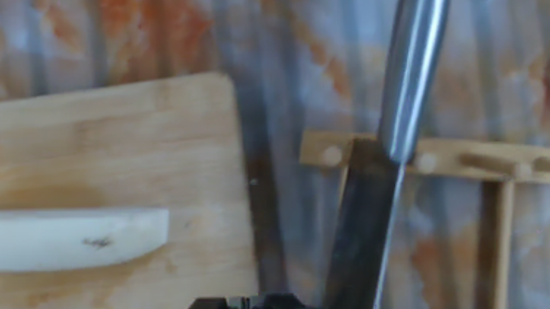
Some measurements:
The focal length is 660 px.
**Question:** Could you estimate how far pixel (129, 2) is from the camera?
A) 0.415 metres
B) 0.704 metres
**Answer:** A)

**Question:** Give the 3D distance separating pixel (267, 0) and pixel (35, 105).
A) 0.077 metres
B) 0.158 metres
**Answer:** B)

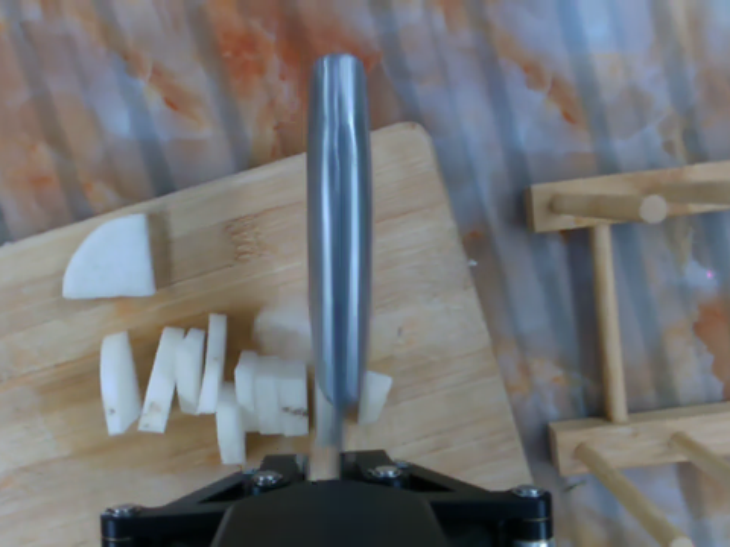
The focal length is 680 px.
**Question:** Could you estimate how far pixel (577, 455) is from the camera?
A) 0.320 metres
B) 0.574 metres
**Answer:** A)

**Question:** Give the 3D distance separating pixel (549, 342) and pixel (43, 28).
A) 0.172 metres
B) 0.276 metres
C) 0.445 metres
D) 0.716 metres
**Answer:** B)

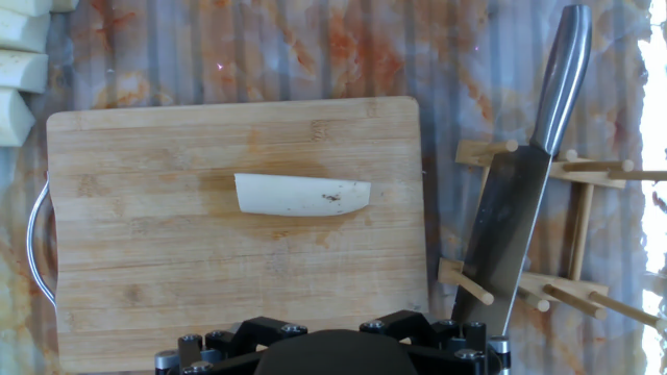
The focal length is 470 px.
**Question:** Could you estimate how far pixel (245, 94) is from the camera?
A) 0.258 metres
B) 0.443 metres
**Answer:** B)

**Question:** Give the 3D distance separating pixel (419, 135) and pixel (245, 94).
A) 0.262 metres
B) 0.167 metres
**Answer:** B)

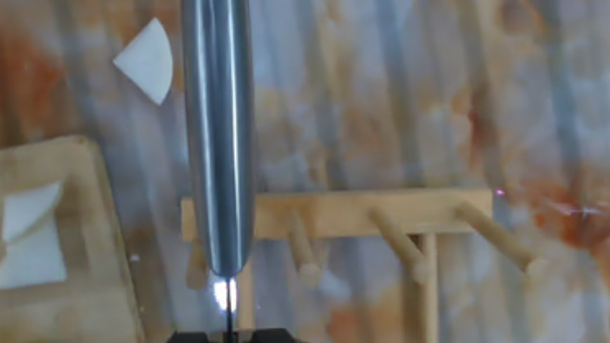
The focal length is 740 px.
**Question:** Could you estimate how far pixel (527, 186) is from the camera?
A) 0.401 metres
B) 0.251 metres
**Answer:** A)

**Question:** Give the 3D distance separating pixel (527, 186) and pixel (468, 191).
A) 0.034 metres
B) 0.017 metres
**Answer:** A)

